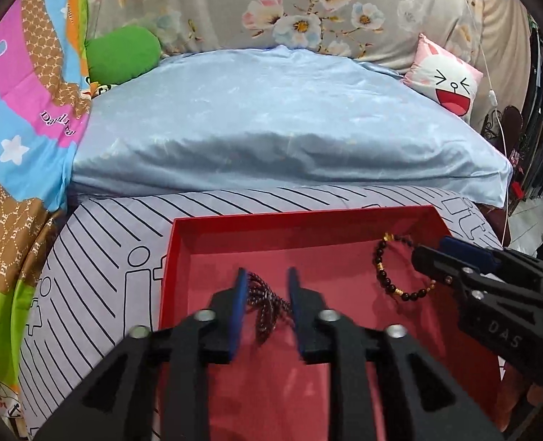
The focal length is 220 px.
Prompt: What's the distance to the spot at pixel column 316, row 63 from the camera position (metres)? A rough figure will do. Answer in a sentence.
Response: Along the camera's viewing axis, the spot at pixel column 316, row 63 is 0.69 m out.

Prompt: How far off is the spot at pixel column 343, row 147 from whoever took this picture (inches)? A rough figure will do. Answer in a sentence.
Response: The depth of the spot at pixel column 343, row 147 is 12 in.

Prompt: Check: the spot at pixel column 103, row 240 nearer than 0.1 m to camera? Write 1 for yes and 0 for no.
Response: 0

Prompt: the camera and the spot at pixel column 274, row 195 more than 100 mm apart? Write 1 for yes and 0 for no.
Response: 1

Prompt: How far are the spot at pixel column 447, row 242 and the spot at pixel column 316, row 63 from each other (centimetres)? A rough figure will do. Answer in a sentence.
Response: From the spot at pixel column 447, row 242 to the spot at pixel column 316, row 63 it is 83 cm.

